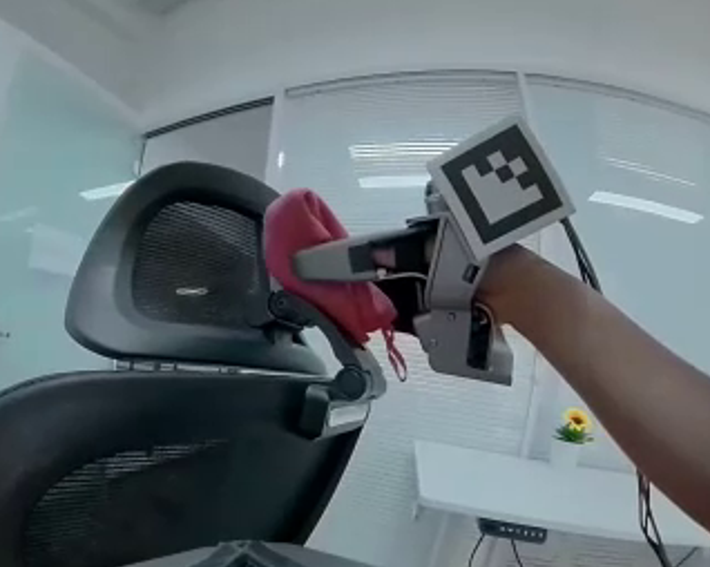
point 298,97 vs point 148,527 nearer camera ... point 148,527
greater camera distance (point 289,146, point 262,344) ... point 289,146
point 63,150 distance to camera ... 1281 mm
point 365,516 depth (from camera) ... 1170 mm
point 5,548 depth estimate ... 59 mm
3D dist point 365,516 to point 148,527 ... 1291 mm
